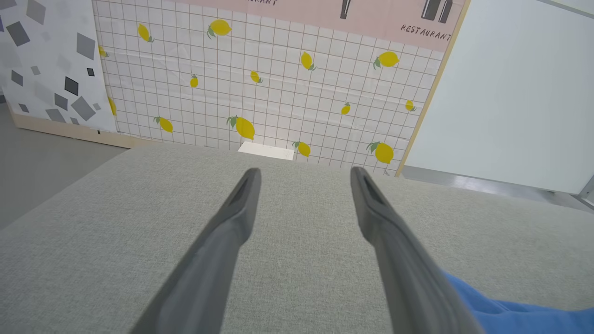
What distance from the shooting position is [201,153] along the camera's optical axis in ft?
1.42

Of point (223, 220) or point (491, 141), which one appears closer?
point (223, 220)

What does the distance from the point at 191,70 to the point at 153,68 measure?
0.506 ft

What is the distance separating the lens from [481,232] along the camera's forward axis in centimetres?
32.7

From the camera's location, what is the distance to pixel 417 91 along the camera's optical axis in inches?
33.16

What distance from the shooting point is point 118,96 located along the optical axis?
0.94 meters

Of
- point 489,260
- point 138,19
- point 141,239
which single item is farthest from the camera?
point 138,19

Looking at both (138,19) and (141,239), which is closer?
(141,239)

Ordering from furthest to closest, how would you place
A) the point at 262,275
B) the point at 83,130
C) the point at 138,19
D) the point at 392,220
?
1. the point at 83,130
2. the point at 138,19
3. the point at 262,275
4. the point at 392,220

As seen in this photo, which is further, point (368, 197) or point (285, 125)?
point (285, 125)

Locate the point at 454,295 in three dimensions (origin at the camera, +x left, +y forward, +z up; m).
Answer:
(-0.038, 0.053, -0.033)

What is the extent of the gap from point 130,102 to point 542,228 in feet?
4.33

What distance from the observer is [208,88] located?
0.89 metres

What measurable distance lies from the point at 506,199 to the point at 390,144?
1.684 ft

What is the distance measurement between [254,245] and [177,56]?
2.815 feet

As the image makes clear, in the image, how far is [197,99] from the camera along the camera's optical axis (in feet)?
3.00

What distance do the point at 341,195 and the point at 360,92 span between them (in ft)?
2.01

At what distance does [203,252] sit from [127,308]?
187 millimetres

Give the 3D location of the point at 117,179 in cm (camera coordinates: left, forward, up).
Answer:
(26.7, 33.1, -3.1)

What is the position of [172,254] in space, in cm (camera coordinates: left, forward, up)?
(12.6, 22.8, -9.8)

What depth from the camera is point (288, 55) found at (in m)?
0.81

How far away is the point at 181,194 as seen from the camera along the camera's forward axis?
0.31 metres

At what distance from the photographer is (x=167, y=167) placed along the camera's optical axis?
37.1cm
